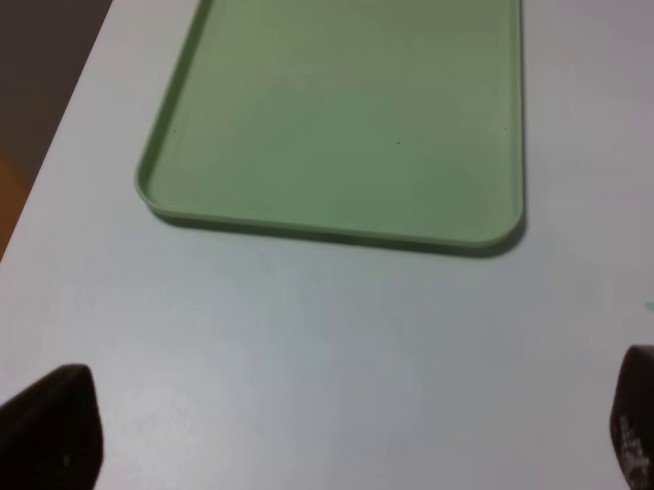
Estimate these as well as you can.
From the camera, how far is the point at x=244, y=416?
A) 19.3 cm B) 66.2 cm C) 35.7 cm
C) 35.7 cm
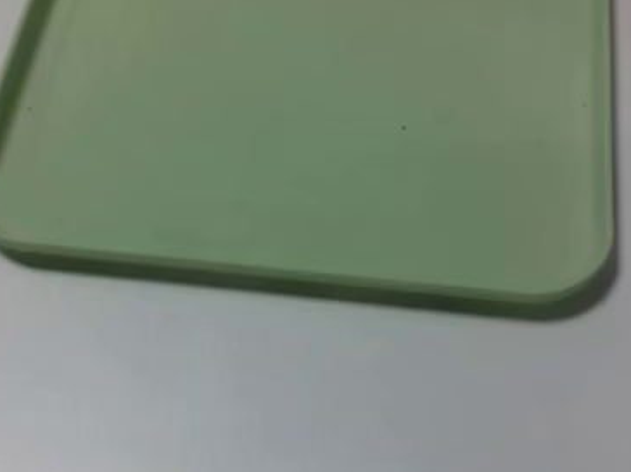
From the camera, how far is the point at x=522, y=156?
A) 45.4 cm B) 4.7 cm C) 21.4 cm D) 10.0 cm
A) 45.4 cm
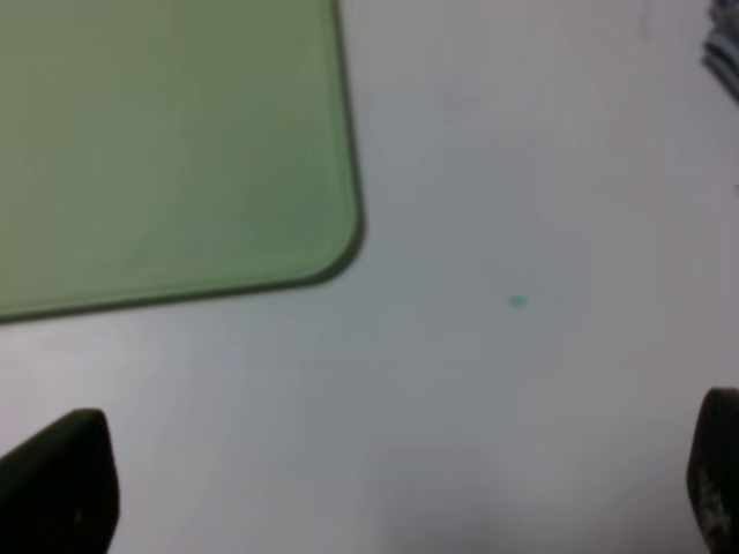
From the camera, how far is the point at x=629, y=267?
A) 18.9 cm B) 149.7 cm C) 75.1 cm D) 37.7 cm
D) 37.7 cm
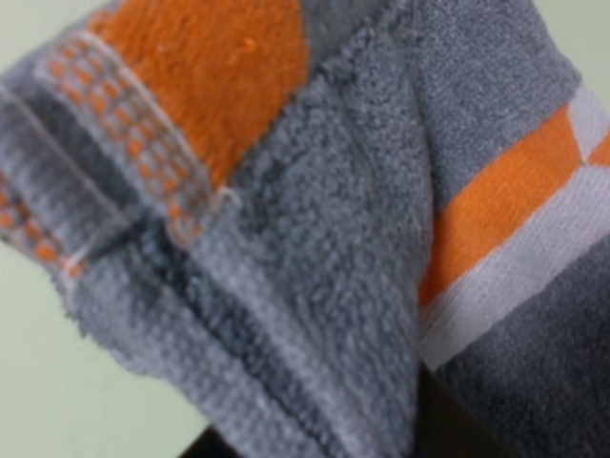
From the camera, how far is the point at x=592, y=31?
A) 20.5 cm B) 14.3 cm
A) 20.5 cm
